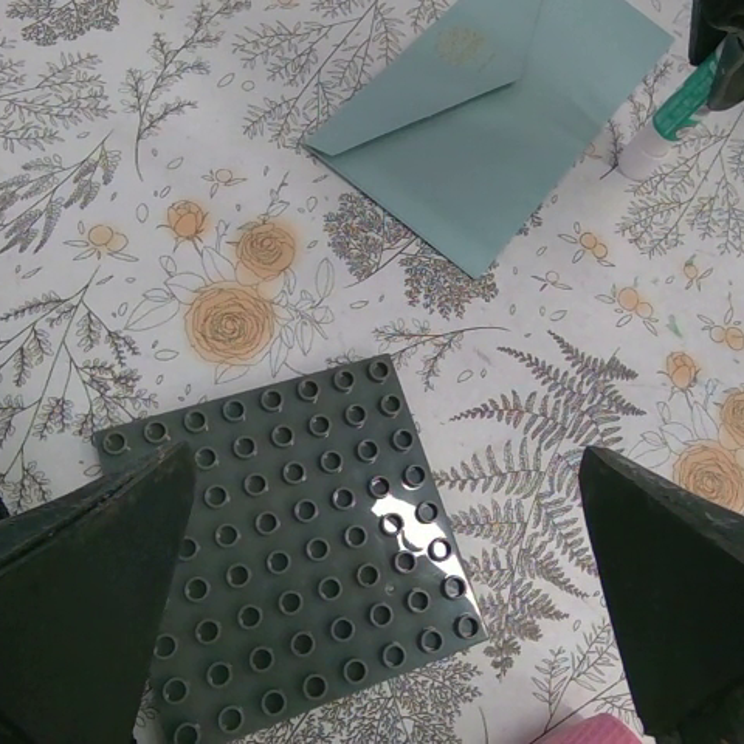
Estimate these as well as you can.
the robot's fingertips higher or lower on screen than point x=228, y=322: Lower.
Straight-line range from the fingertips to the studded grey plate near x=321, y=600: 5.3in.
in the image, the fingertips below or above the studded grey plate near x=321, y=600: Above.
